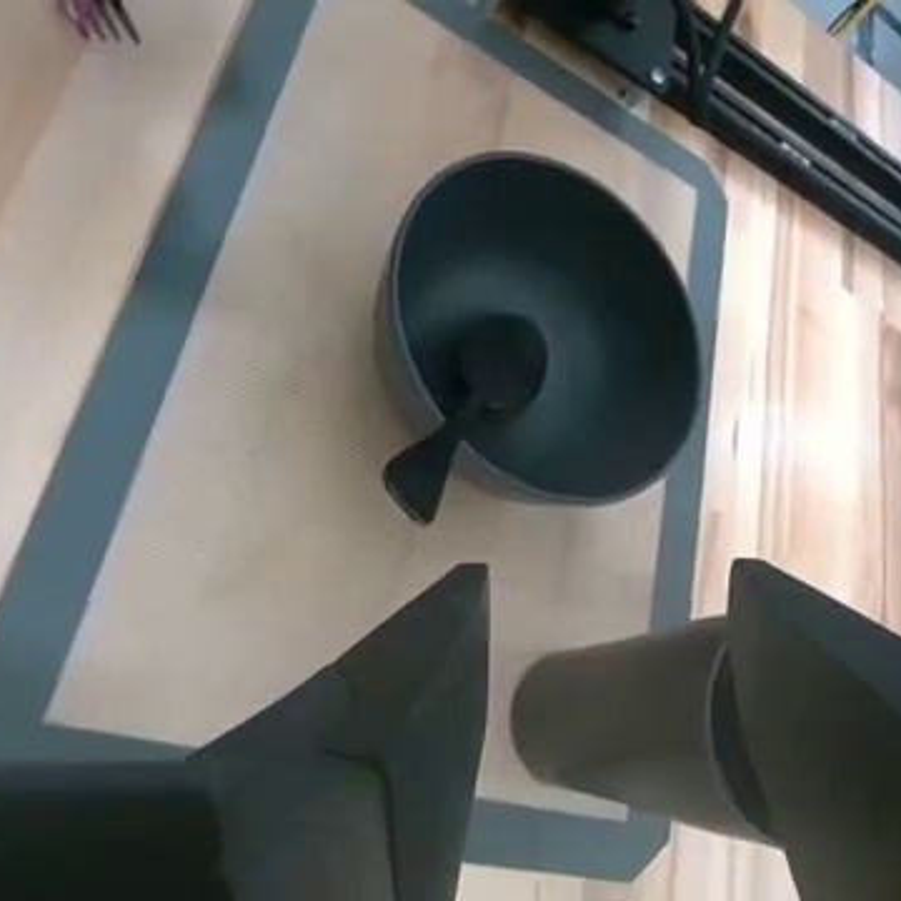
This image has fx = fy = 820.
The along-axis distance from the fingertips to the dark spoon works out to 27.1 centimeters.
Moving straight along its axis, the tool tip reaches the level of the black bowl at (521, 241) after 28.9 centimeters.
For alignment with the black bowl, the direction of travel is left.
